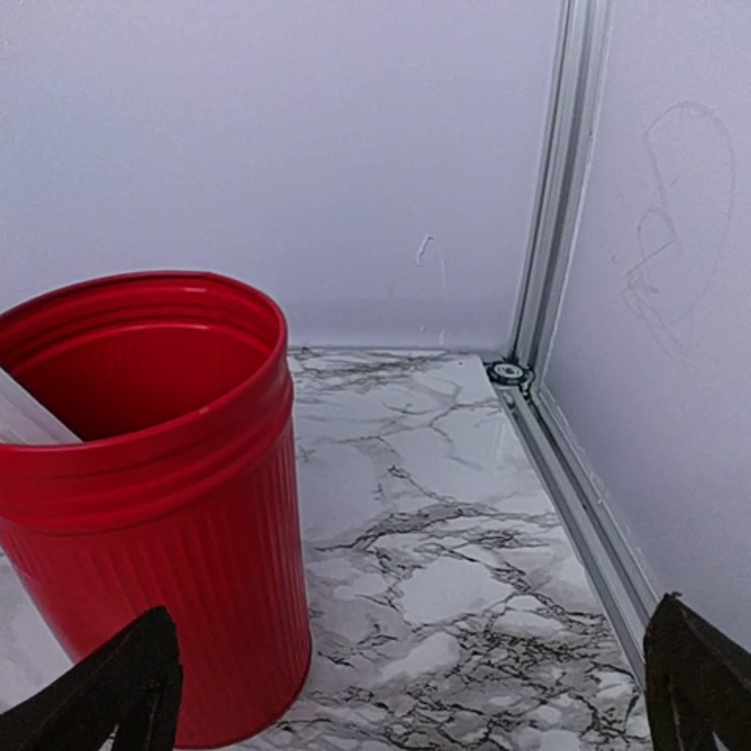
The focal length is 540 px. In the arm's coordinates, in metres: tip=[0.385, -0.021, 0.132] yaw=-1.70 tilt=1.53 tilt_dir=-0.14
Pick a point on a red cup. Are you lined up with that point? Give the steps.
Red cup: at (172, 509)
Going straight down, the gripper lands: below the image
Error right in the image ≈ -0.055 m
Error up in the image ≈ 0.026 m
Image right, in the arm's axes = (cos(yaw), sin(yaw)) = (cos(-1.70), sin(-1.70)) = (-0.129, -0.992)
Image up, in the arm's axes = (-sin(yaw), cos(yaw)) = (0.992, -0.129)
Move = error right × image right + error up × image up = -0.055 × (-0.129, -0.992) + 0.026 × (0.992, -0.129) = (0.033, 0.051) m
Target = tip + move = (0.385, -0.021) + (0.033, 0.051) = (0.418, 0.030) m
Distance to move = √(0.033² + 0.051²) = 0.061 m
Lined up (within 0.02 m)? 0.061 ≥ 0.02, so no
